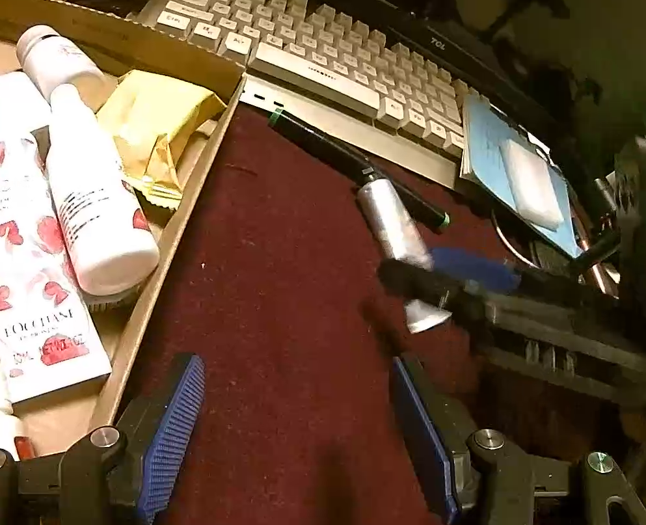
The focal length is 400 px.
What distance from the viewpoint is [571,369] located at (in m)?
0.125

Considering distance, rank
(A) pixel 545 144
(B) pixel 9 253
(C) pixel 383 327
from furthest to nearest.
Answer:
(A) pixel 545 144 → (C) pixel 383 327 → (B) pixel 9 253

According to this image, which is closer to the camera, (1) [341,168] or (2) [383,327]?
(2) [383,327]

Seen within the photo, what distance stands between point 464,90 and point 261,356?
361 millimetres

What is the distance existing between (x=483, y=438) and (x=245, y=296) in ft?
0.415

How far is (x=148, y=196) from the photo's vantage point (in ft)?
0.533

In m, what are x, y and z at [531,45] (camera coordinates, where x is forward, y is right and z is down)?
(0.339, 0.225, -0.229)

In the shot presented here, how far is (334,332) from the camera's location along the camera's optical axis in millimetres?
194

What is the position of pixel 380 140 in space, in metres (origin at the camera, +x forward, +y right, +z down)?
(0.305, 0.046, -0.096)

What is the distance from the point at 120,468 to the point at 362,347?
0.475 ft

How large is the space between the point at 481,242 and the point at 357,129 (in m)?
0.136

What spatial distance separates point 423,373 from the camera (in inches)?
4.07

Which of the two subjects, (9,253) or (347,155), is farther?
(347,155)

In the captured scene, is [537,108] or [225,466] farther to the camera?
[537,108]

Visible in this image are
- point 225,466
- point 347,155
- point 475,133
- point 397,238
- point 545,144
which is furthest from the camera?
point 545,144

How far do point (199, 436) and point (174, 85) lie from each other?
0.167 meters

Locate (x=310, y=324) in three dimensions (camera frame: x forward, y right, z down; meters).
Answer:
(0.189, -0.006, 0.030)

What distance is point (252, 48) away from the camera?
26.0cm

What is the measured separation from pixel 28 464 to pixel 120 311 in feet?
0.267

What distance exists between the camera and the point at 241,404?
15.1 cm

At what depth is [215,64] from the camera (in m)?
0.208

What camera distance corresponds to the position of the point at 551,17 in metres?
0.307

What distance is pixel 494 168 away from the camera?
0.334 m
